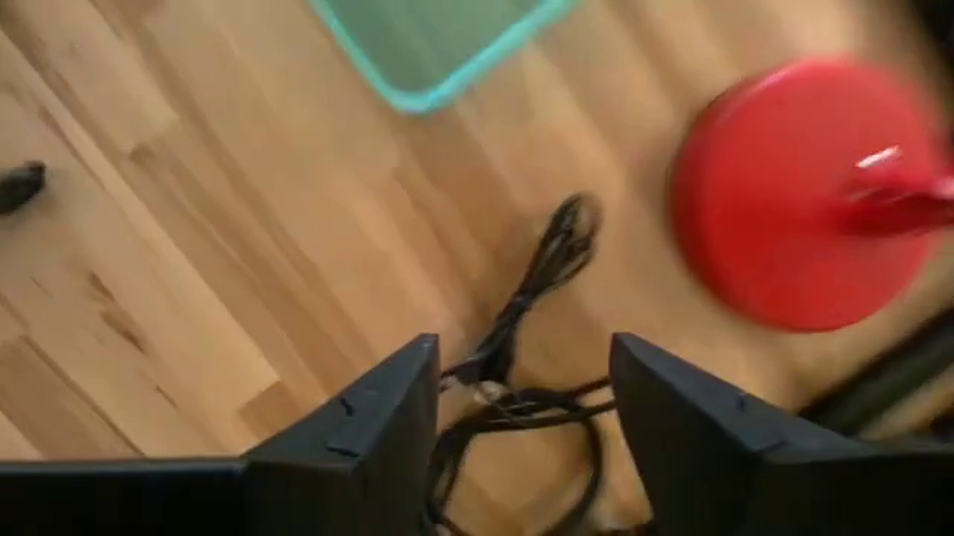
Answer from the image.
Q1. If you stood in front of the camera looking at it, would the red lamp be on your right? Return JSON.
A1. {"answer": "no"}

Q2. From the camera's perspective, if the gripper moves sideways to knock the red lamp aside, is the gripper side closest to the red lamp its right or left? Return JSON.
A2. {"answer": "right"}

